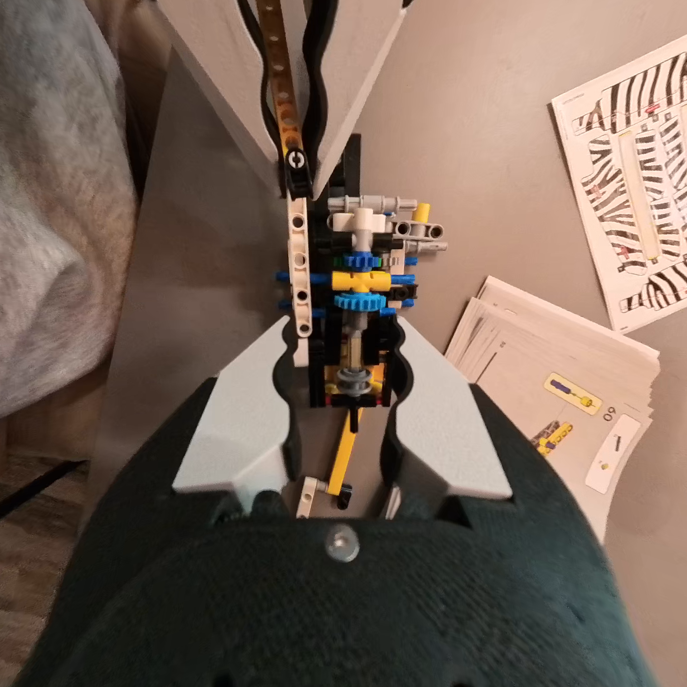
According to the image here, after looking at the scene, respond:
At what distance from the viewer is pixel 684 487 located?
0.204 meters

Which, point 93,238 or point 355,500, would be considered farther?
point 355,500

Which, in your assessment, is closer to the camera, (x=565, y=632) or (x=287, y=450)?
(x=565, y=632)

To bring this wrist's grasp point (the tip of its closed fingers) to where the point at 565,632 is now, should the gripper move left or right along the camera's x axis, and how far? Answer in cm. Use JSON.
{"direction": "right", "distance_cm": 3.1}

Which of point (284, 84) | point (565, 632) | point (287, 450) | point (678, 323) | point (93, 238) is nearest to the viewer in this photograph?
point (565, 632)

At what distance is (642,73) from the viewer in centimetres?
15.8

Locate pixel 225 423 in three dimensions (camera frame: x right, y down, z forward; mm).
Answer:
(-31, 21, 77)

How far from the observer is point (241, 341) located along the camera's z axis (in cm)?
17.9

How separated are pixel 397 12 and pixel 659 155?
191mm

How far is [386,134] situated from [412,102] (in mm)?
21

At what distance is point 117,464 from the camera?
19.0 cm

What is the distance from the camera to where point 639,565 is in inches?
8.44

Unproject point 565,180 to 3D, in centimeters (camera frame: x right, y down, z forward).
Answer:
(12.9, -9.5, 16.8)

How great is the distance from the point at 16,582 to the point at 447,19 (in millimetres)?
1824

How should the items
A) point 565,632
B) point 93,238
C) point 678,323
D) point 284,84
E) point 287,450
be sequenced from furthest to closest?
point 678,323, point 93,238, point 284,84, point 287,450, point 565,632

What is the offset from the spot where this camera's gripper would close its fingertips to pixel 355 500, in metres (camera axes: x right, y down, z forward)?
(0.009, 0.123, 0.047)

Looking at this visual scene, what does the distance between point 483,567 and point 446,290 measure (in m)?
0.152

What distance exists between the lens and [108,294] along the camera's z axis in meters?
0.177

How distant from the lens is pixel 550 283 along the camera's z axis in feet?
0.583

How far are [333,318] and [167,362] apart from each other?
0.375ft

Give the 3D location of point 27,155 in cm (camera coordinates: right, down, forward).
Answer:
(-14.9, -8.9, 13.6)

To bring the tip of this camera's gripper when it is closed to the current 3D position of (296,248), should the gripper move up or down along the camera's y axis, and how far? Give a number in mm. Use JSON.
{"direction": "up", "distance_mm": 28}

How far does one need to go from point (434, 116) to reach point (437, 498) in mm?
189

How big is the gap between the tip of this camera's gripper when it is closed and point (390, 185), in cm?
8.2

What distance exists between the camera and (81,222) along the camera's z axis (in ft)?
0.517

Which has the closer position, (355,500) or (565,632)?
(565,632)

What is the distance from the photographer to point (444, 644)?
0.130ft
